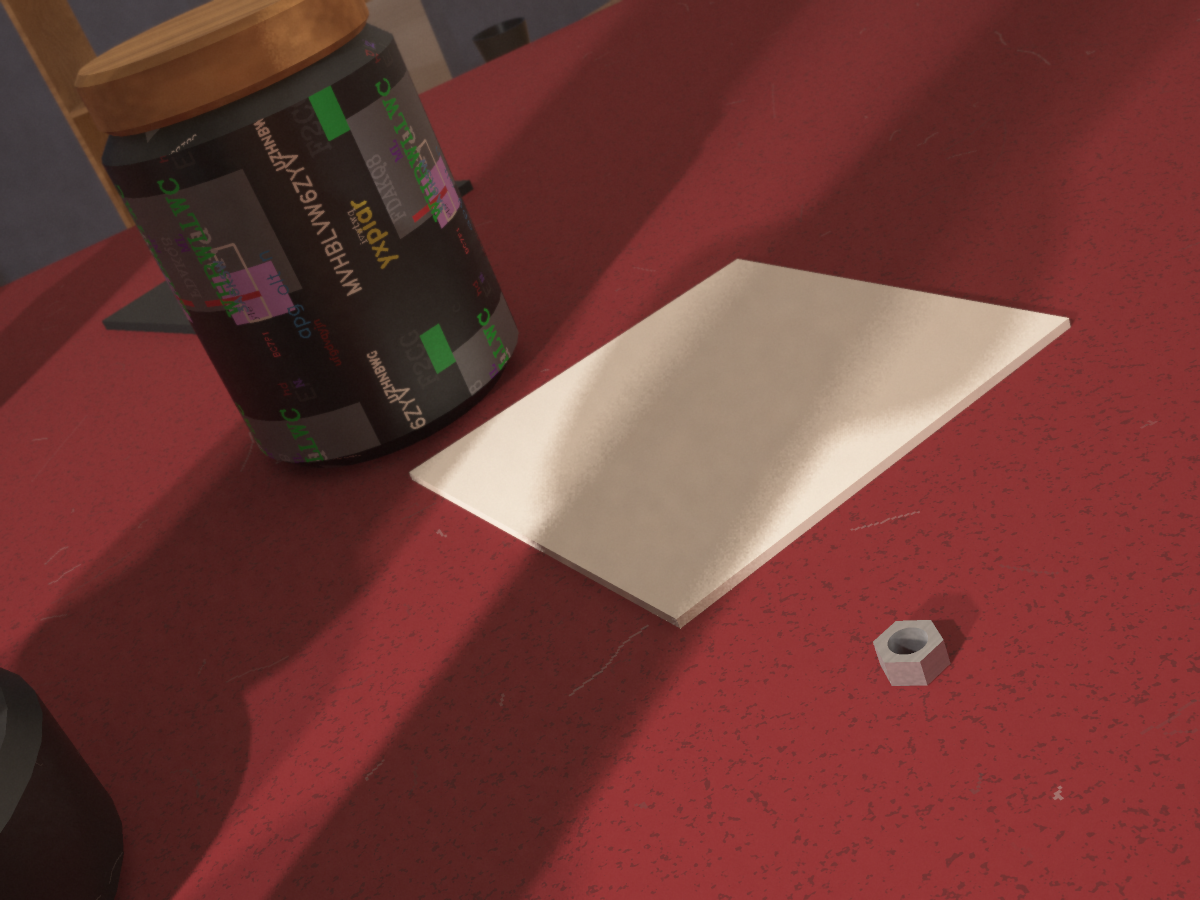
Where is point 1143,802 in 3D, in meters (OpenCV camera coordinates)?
(0.070, 0.045, 0.176)

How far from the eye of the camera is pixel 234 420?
40.5cm

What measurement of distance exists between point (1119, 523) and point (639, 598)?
0.084 meters

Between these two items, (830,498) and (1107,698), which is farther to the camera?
(830,498)

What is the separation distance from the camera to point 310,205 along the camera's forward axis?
311 millimetres

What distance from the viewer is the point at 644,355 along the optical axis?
338 mm

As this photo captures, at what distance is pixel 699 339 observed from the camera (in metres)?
0.334

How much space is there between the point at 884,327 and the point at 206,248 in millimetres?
156

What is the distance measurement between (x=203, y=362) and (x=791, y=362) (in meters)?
0.234

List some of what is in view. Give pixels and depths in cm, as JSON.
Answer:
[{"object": "nut", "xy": [916, 643], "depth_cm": 21.4}, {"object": "tile", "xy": [728, 426], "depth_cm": 29.3}]

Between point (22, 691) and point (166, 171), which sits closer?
point (22, 691)

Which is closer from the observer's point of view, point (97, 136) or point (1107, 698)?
point (1107, 698)

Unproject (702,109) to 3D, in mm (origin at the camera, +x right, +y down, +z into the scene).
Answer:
(38, -126, 507)

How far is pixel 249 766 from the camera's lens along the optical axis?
0.828 feet

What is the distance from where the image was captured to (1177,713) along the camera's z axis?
0.186 m

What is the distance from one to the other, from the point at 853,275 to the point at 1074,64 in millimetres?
129

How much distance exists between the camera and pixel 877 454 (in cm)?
26.3

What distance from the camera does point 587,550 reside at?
0.887 feet
